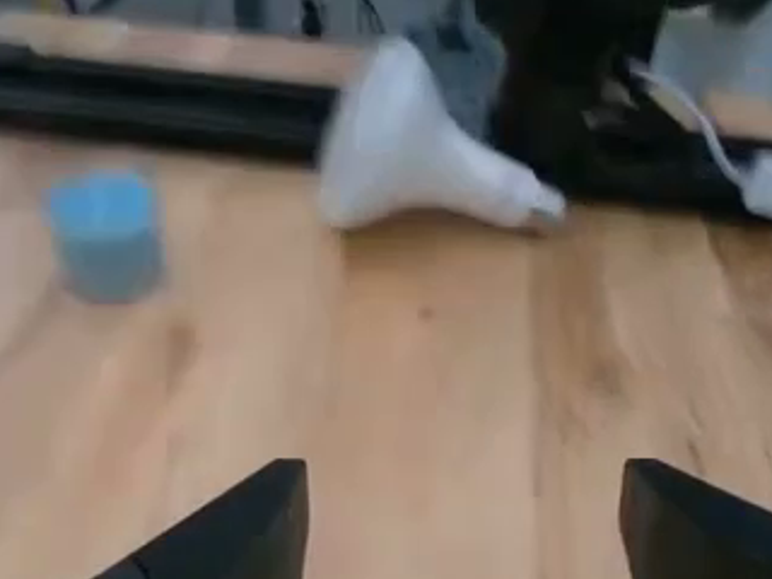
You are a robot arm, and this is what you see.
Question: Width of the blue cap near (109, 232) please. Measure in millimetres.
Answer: 45 mm

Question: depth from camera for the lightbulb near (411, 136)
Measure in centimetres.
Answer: 36.7 cm

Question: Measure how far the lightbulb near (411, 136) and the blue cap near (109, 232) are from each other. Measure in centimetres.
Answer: 14.3 cm

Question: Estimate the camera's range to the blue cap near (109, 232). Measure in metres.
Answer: 0.332 m

